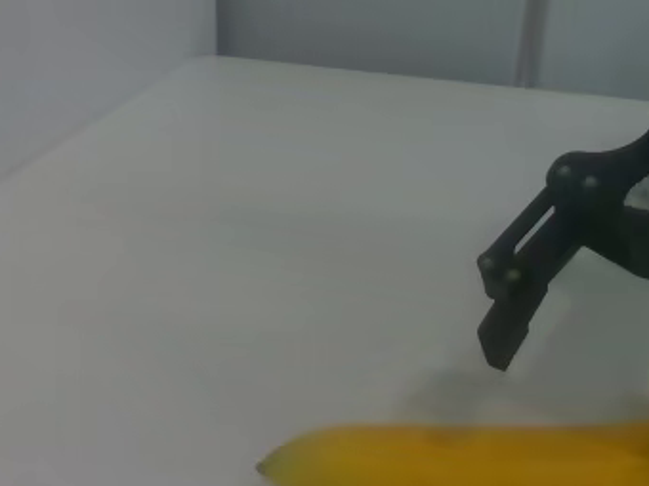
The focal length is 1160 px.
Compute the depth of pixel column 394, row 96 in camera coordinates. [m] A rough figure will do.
Approximately 0.85 m.
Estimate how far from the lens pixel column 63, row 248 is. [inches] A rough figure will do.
Approximately 24 in.
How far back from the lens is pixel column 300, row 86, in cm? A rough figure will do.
Approximately 86 cm.
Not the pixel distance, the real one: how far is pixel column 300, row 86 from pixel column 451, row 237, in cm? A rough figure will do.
Approximately 27 cm.
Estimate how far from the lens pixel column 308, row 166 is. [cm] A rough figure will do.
Approximately 72 cm.
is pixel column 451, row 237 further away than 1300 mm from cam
Nope.
